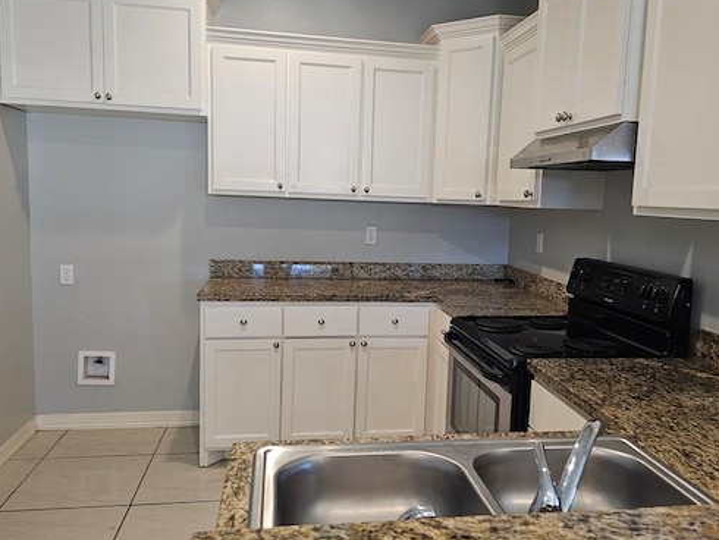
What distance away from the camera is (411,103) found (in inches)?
129

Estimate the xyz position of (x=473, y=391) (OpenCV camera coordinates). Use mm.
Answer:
(464, 491, 2302)

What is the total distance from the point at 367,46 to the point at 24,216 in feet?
6.99

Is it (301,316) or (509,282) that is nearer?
(301,316)

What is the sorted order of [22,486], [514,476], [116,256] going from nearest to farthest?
[514,476]
[22,486]
[116,256]

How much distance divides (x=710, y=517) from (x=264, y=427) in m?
2.55

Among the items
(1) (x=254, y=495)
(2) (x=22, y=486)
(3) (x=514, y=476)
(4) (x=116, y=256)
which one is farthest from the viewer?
(4) (x=116, y=256)

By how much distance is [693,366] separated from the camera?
1.84m

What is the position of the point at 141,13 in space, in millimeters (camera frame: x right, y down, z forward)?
(-1101, -1301, 2973)

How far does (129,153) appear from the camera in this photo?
11.2 ft

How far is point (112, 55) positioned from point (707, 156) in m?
2.77

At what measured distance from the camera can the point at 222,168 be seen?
3.19 metres

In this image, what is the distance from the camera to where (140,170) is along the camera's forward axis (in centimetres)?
342

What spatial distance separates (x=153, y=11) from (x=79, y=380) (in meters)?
2.14

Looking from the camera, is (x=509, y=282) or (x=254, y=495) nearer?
(x=254, y=495)

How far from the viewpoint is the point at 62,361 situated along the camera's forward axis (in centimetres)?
351

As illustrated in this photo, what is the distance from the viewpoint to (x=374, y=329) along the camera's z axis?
3069 millimetres

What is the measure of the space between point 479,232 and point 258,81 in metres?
1.64

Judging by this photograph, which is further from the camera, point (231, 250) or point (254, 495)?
point (231, 250)

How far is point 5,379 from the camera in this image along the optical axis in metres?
3.11

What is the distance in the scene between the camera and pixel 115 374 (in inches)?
140

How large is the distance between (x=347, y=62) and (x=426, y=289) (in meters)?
1.35

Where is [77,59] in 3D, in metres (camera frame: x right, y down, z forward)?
(-1.42, -1.06, 2.97)
